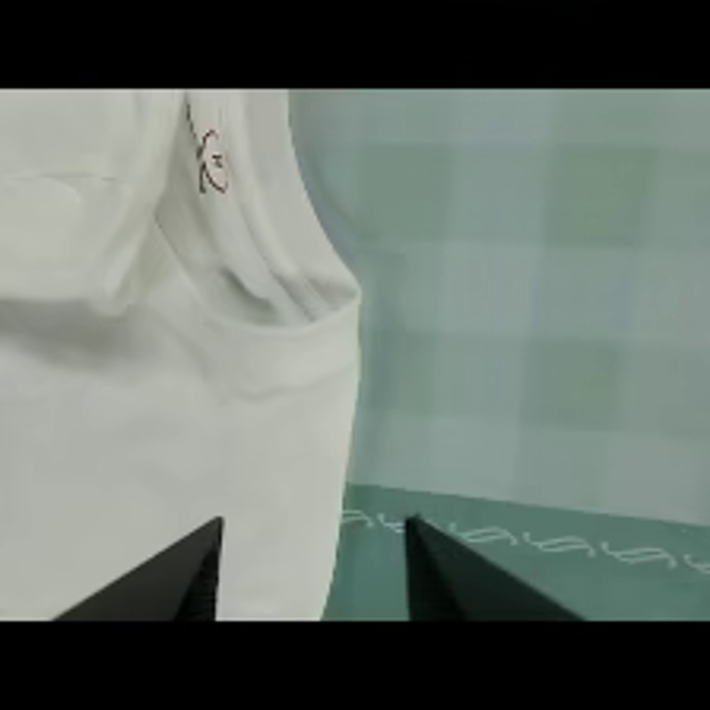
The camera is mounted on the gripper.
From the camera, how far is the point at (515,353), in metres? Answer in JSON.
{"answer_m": 0.331}

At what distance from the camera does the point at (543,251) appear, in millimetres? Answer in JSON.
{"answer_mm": 315}

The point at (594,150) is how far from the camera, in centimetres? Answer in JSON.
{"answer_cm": 29.8}

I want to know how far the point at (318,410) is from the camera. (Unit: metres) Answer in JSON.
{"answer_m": 0.364}

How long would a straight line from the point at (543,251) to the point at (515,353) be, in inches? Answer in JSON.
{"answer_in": 1.8}

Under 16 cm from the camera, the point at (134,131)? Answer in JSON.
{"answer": false}

